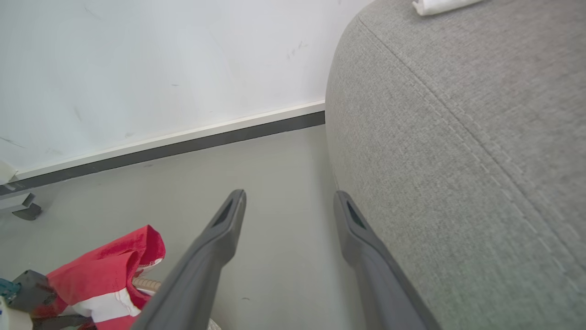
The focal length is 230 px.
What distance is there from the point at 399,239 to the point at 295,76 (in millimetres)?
493

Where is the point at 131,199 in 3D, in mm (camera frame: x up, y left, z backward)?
(-46, 422, -574)

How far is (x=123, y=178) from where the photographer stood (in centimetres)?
63.3

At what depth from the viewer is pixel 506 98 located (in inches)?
3.87

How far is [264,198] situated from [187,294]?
449mm

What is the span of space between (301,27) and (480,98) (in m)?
0.447

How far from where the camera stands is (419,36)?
152 millimetres

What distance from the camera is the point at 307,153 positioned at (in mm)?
576

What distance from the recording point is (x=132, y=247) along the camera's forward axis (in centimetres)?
31.1

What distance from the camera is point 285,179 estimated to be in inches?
21.07

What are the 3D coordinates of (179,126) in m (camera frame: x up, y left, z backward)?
(0.152, 0.306, -0.602)

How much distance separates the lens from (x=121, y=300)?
25.4 cm

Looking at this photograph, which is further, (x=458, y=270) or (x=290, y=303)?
(x=290, y=303)

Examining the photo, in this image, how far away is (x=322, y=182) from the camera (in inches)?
20.06

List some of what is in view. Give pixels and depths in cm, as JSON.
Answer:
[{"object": "clothing", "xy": [105, 270], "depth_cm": 27.0}, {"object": "dark baseboard", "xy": [183, 146], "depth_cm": 65.0}, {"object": "seat", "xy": [458, 138], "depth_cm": 10.7}]

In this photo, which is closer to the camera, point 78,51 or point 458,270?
point 458,270

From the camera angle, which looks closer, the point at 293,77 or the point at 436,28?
the point at 436,28

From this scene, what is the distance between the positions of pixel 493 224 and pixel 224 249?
107 mm
